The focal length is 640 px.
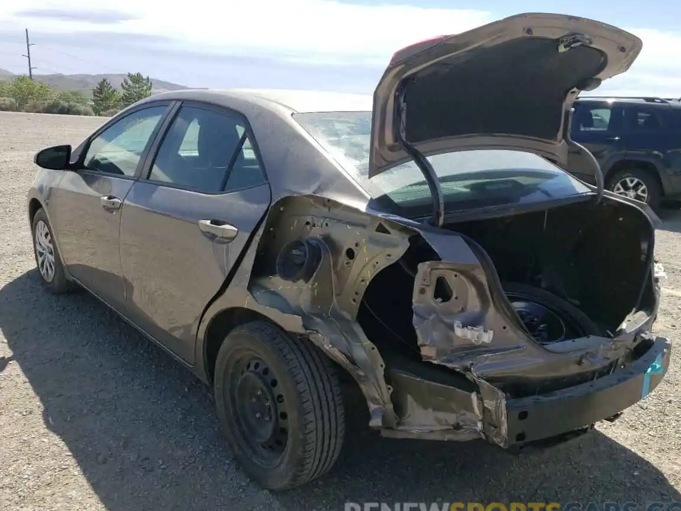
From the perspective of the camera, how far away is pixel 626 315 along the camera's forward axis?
3.28 m

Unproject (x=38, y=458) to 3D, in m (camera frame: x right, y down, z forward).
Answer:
(-1.47, 0.99, 3.15)

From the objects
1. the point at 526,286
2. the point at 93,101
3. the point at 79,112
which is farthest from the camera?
the point at 93,101

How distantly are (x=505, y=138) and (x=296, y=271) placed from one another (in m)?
1.25

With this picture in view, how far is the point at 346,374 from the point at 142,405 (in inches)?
59.2

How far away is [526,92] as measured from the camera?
3040mm

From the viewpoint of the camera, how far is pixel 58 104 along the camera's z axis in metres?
31.6

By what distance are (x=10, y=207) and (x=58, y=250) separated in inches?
165

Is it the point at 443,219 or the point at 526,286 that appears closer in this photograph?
the point at 443,219

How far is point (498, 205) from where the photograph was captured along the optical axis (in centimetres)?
290

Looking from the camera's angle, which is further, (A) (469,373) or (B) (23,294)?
(B) (23,294)

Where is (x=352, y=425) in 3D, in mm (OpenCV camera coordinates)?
(68, 927, 3480)

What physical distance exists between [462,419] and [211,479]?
4.31 ft

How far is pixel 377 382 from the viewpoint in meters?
2.50

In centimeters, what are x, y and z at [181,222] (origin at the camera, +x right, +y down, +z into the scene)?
(-80, -17, 325)

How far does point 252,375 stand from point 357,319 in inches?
24.2

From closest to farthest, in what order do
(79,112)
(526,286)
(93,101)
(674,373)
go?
1. (526,286)
2. (674,373)
3. (79,112)
4. (93,101)

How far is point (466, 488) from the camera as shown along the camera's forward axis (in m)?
3.00

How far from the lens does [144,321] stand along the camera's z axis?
12.3 feet

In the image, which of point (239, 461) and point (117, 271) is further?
point (117, 271)

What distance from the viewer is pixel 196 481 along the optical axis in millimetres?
3002

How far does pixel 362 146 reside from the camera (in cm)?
302

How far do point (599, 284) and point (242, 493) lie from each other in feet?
7.02
